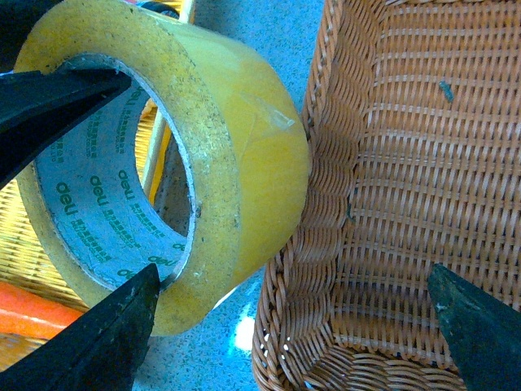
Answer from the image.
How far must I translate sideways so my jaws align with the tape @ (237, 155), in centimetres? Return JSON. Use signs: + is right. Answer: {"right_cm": -1.4}
